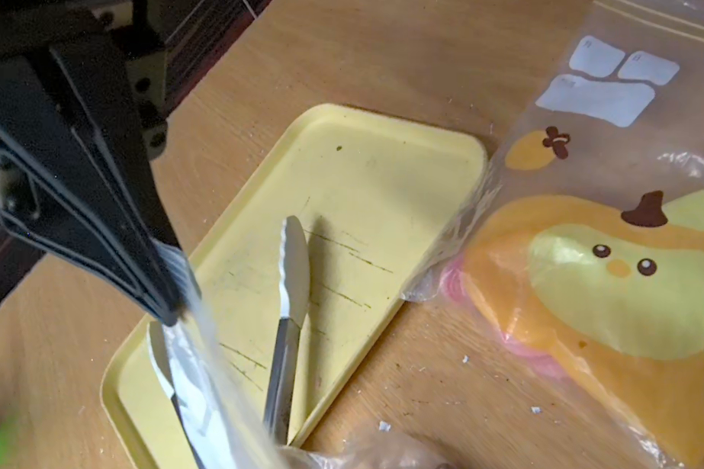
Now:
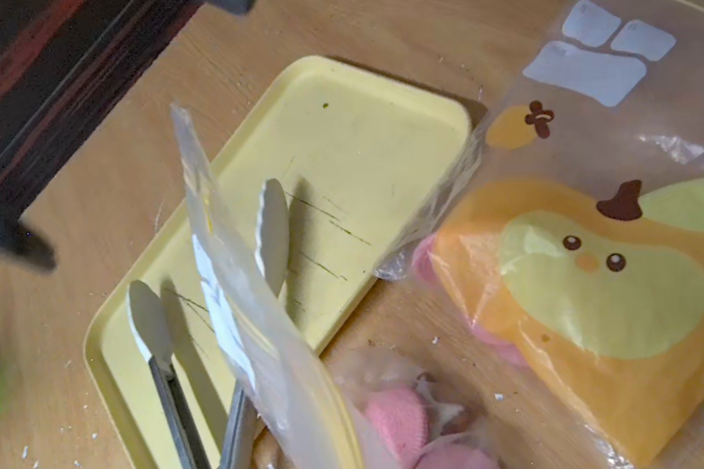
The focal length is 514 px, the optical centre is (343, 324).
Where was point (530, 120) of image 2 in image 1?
[548, 143]
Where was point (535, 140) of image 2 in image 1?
[554, 161]
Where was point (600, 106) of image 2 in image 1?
[614, 127]
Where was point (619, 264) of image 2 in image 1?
[650, 268]
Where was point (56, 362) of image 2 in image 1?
[69, 408]
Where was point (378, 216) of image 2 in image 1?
[398, 245]
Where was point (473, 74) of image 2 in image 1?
[482, 112]
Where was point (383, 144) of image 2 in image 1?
[398, 179]
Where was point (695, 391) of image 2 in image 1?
out of view
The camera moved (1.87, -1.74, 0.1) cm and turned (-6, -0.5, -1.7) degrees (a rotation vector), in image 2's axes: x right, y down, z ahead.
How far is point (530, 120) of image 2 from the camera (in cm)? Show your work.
Same point in image 1: (548, 143)
Lens distortion: small, but non-square pixels can throw off triangulation
Depth by eye ≈ 26.0 cm
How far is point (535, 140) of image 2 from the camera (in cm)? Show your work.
Same point in image 1: (554, 161)
Lens distortion: small, but non-square pixels can throw off triangulation
Depth by eye ≈ 25.6 cm
